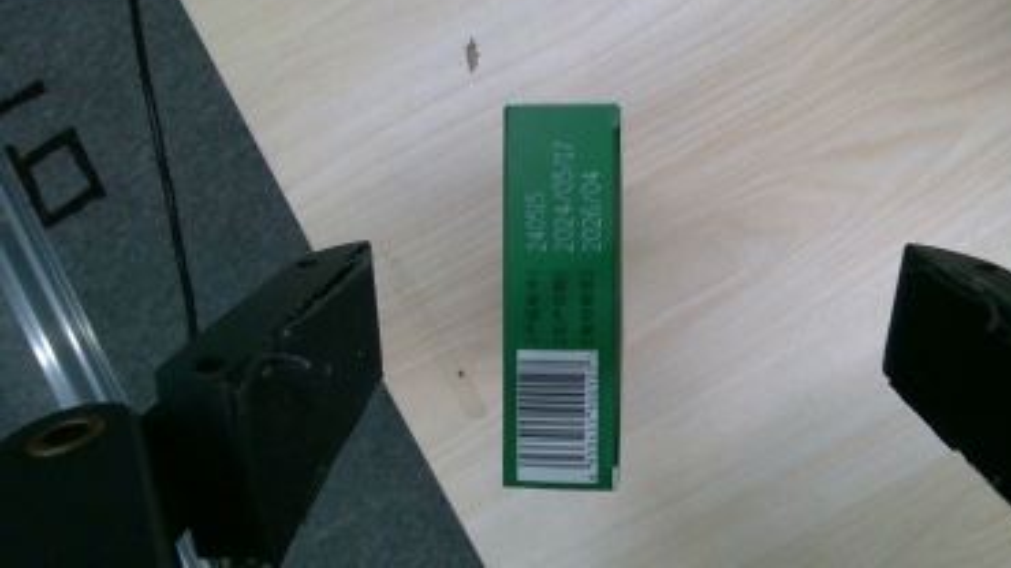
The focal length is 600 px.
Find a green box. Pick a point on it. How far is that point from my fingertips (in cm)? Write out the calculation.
Where the fingertips would meet: at (629, 280), depth ≈ 11.4 cm
Green box: at (561, 140), depth ≈ 13.7 cm
Forward = object depth - fingertip depth = 13.7 - 11.4 = 2.3 cm
Right of the fingertips ≈ -1.4 cm
Down from the fingertips ≈ -3.1 cm
Total distance = sqrt(forward^2 + right^2 + down^2) = sqrt(2.3^2 + (-1.4)^2 + (-3.1)^2) = 4.1 cm
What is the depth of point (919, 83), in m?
0.28
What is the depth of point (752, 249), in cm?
28.0
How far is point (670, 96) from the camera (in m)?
0.28
